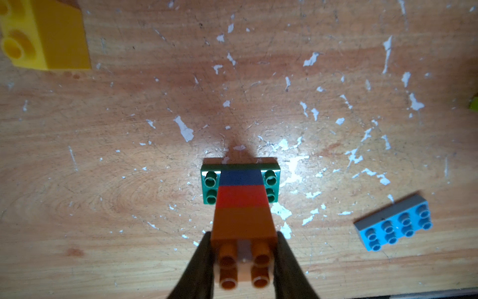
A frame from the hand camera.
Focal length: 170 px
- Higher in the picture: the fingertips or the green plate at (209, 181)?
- the green plate at (209, 181)
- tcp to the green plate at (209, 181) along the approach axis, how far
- around 4.8 centimeters
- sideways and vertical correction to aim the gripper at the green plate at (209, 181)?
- left: 2.6 centimeters / up: 0.1 centimeters
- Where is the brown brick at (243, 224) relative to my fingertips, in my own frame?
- right: 0.1 centimeters / up: 1.6 centimeters / back: 0.3 centimeters
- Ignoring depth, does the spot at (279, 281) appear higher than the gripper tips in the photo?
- no
